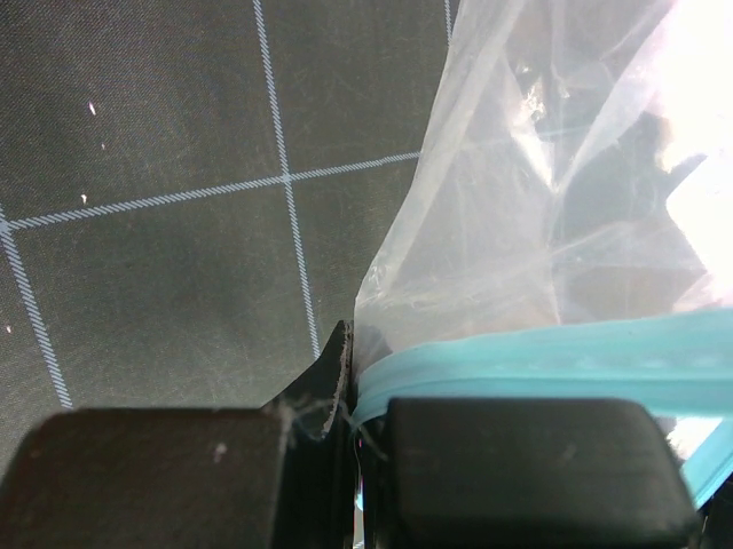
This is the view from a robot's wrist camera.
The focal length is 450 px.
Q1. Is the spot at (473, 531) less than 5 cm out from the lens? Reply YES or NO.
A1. YES.

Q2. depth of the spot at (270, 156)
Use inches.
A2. 7.6 in.

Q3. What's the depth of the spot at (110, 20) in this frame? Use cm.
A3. 15.3 cm.

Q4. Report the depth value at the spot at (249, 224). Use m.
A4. 0.194 m.

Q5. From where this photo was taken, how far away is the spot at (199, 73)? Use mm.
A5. 172 mm.

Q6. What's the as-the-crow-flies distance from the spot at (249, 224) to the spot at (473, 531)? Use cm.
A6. 17.9 cm.

